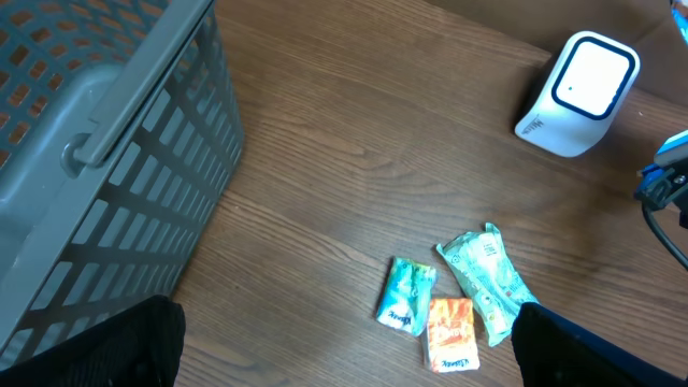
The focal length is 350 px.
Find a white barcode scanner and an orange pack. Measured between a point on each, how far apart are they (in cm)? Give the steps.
White barcode scanner: at (582, 87), depth ≈ 40.9 cm
Orange pack: at (453, 347), depth ≈ 37.4 cm
Difference across the image ≈ 33.5 cm
Depth difference = 40.9 - 37.4 = 3.5 cm
Distance = √(difference across the image² + depth difference²) = √(33.5² + 3.5²) = 33.7 cm
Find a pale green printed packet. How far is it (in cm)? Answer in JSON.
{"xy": [474, 254], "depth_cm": 40.5}
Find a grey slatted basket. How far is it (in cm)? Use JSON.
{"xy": [123, 133], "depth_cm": 16.2}
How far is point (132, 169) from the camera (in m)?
0.202
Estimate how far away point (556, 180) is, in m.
0.457
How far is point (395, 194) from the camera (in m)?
0.442
